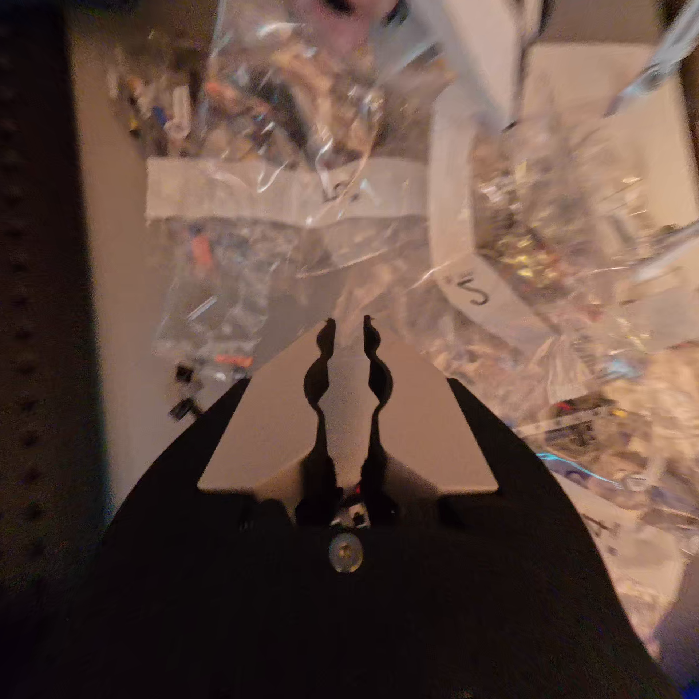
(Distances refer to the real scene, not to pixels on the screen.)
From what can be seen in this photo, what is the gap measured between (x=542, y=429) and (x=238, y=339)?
23.5 centimetres

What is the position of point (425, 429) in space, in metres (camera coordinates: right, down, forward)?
(0.020, 0.021, 0.077)

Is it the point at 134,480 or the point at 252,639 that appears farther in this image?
the point at 134,480

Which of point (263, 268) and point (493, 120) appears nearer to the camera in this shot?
point (493, 120)

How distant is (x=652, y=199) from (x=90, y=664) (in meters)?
0.40

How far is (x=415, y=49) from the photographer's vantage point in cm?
11.8

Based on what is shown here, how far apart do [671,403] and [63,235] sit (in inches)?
17.45

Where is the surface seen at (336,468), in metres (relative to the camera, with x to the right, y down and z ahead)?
(-0.009, 0.087, 0.215)

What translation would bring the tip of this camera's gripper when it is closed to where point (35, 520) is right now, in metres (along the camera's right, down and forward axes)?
(-0.187, 0.116, 0.022)

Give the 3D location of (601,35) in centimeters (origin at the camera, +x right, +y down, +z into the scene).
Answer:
(22.6, -28.1, 26.2)

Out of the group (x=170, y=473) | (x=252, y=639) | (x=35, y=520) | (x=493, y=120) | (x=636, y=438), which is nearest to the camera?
(x=252, y=639)

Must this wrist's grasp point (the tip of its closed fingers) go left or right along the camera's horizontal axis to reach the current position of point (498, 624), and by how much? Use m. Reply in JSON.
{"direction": "right", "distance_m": 0.021}

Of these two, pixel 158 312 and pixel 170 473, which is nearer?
pixel 170 473

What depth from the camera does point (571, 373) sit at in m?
0.22

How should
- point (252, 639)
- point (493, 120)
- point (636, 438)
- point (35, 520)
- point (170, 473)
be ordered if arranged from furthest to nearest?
point (636, 438) > point (35, 520) > point (493, 120) > point (170, 473) > point (252, 639)

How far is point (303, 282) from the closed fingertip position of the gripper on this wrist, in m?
0.08

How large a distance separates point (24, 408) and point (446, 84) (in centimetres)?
36.4

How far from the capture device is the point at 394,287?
224 mm

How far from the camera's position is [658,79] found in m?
0.23

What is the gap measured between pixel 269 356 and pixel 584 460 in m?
0.24

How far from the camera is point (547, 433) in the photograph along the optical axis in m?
0.22

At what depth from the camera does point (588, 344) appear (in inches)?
8.33

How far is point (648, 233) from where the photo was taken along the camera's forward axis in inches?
8.57

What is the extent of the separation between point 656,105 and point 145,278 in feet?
1.48

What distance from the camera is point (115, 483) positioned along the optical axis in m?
0.20

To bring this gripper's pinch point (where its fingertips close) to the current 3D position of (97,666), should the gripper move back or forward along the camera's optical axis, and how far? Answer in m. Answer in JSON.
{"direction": "back", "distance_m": 0.114}

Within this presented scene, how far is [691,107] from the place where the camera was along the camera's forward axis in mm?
268
